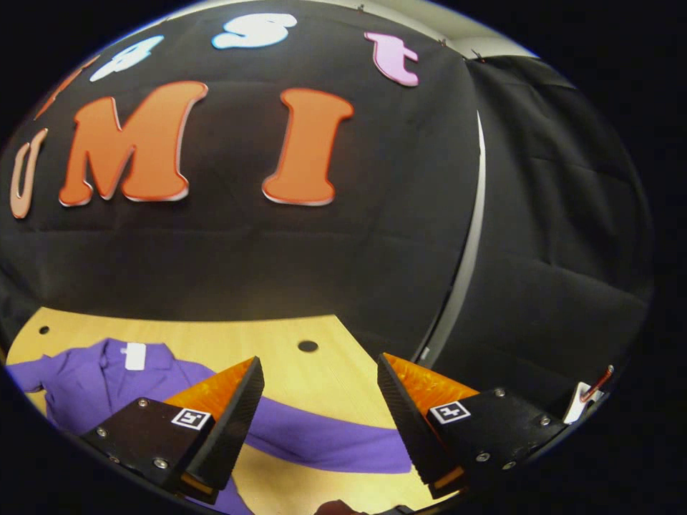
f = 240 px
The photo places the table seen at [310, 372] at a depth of 46 cm.
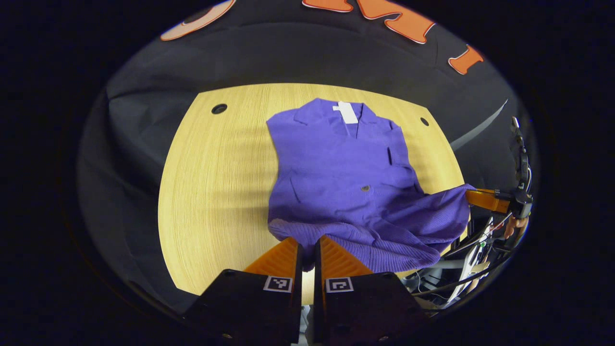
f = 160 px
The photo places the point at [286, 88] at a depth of 48 cm.
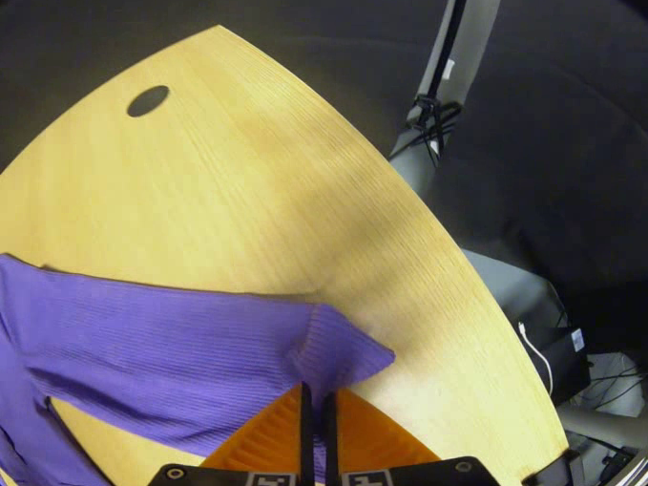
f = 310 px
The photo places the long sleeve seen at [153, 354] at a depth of 17 cm.
